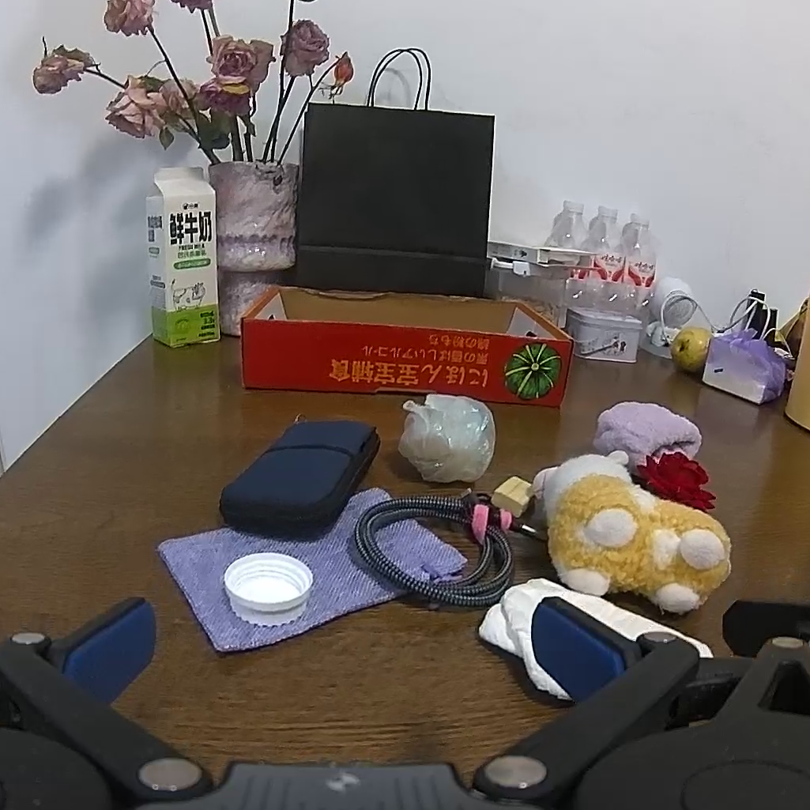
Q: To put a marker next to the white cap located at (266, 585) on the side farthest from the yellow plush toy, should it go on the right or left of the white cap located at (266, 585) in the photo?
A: left
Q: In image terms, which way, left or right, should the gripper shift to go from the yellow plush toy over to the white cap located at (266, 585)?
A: left
